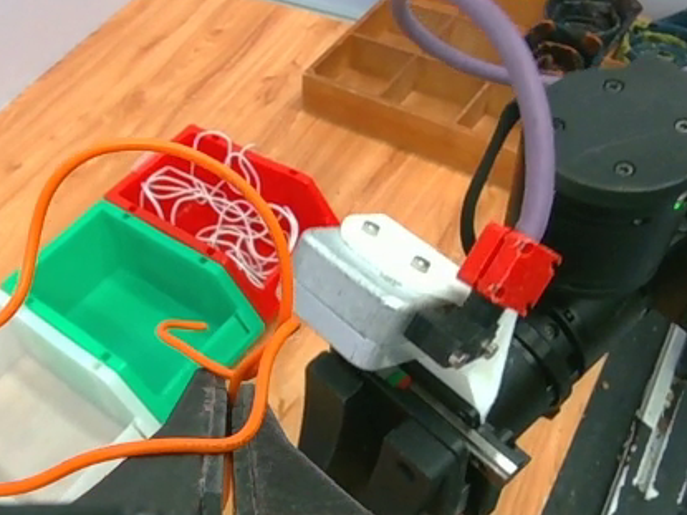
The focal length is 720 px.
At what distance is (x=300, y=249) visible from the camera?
0.210m

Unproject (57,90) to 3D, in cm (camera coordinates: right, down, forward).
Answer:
(-34.7, -20.3, 83.6)

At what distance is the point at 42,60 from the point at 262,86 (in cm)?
27.9

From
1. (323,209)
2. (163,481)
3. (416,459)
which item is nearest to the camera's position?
(163,481)

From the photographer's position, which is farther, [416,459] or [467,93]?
[467,93]

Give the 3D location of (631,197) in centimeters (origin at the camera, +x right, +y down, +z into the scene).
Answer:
(8.5, -1.7, 23.1)

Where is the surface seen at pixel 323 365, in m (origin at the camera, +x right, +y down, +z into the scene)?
(-0.008, 0.038, 0.252)

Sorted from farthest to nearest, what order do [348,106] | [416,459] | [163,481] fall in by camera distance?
1. [348,106]
2. [416,459]
3. [163,481]

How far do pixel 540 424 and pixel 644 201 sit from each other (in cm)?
37.6

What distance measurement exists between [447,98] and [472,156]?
10.8 centimetres

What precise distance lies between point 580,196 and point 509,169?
49.1 cm

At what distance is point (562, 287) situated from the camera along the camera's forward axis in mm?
264

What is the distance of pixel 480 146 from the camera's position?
720 millimetres

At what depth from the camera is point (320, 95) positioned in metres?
0.787

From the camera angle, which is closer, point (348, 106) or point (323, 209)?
point (323, 209)

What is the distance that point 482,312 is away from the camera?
20.3 cm

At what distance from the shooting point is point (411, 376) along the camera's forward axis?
0.792 ft

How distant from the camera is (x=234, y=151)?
65.5cm

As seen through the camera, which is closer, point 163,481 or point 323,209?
point 163,481

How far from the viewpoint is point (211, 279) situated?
568 millimetres

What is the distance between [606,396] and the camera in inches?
23.41

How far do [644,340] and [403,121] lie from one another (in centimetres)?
30.4

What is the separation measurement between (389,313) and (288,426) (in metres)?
0.392
